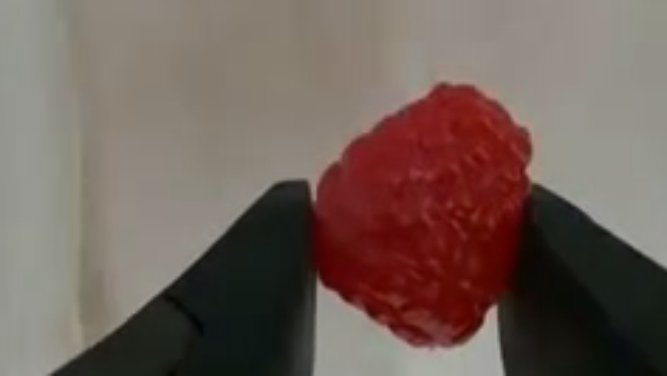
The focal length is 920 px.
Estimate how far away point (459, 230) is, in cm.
8.4
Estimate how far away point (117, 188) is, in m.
0.129
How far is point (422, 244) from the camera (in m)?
0.083
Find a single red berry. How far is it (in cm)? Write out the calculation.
Position in the image: (422, 216)
Endpoints: (359, 310), (503, 107)
Size in pixels = √((503 - 359)² + (310 - 107)²) = 249 px
True size ≈ 2.4 cm
Depth = focal length · true size / size in pixels = 920 · 2.4 / 249 = 8.9 cm
